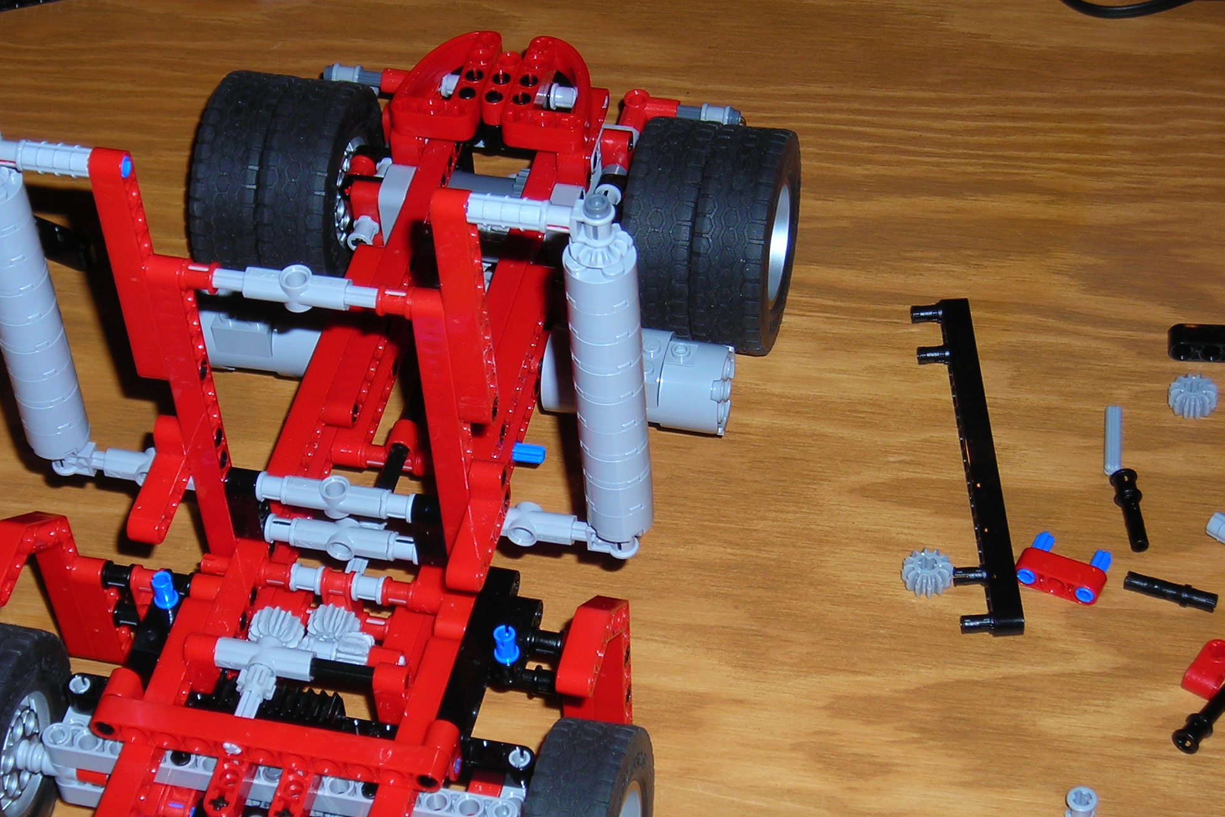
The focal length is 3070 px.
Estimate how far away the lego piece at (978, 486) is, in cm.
82.7
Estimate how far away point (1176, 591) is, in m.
0.789
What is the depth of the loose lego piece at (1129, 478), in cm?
81.8
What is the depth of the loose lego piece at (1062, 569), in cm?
80.1
